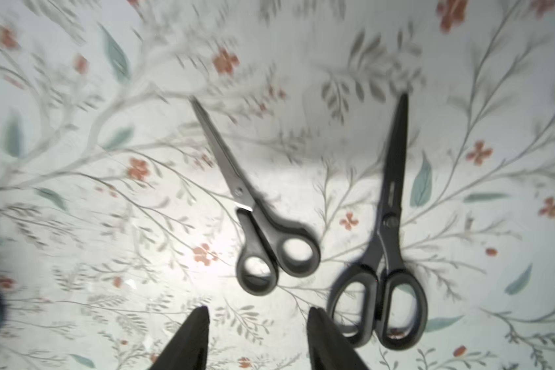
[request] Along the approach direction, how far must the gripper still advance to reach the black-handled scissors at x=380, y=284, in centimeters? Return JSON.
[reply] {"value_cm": 5.1}
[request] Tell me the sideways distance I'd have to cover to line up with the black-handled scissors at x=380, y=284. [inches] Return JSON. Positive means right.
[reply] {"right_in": 3.3}
